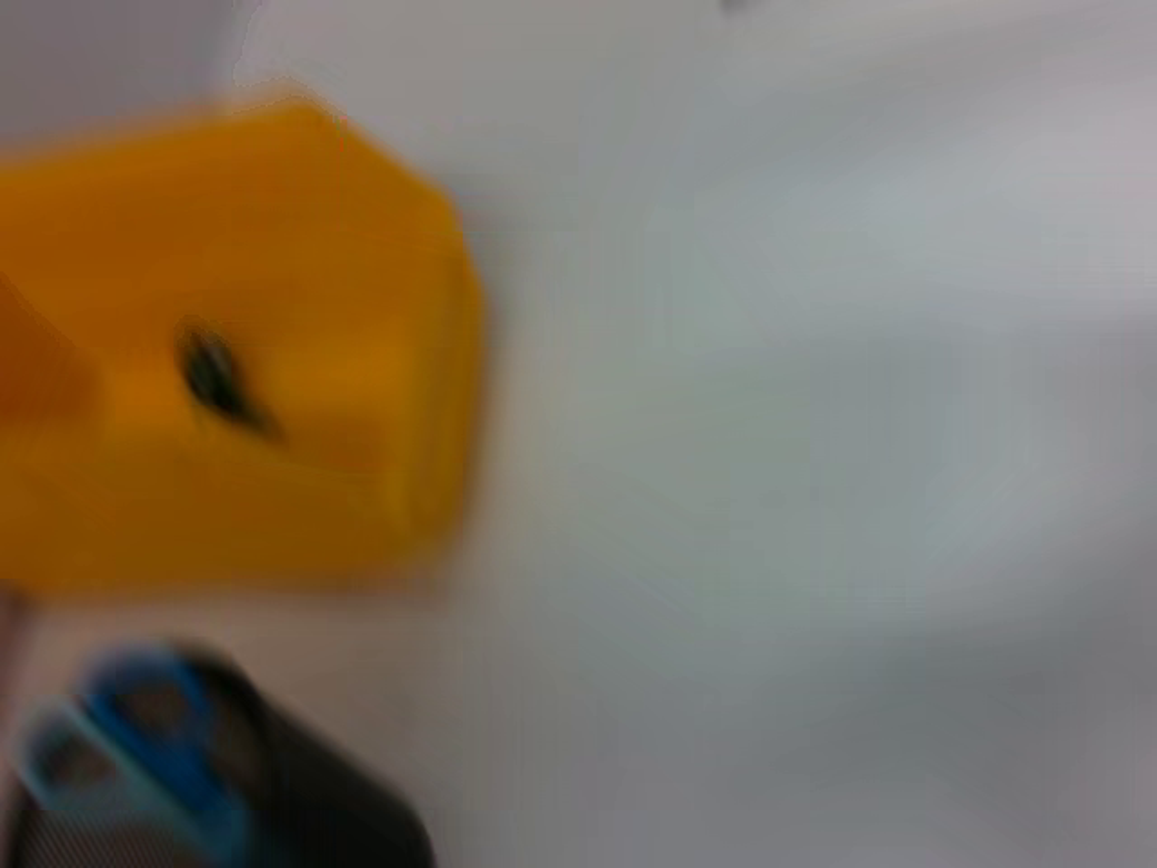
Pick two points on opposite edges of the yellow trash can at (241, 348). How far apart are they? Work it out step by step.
Actual size ≈ 18.1 cm
Edge pixels: (241, 113), (241, 584)
Size in the image = 584 - 113 = 471 px
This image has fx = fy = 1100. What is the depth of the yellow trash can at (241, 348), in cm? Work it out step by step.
Depth = focal length * actual size / size in the image = 1100 * 18.1 / 471 = 42.3 cm
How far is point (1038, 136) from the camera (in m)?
0.452
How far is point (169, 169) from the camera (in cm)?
43.0
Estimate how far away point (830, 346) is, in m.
0.432
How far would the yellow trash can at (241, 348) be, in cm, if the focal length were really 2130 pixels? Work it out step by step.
Depth = focal length * actual size / size in the image = 2130 * 18.1 / 471 = 81.9 cm
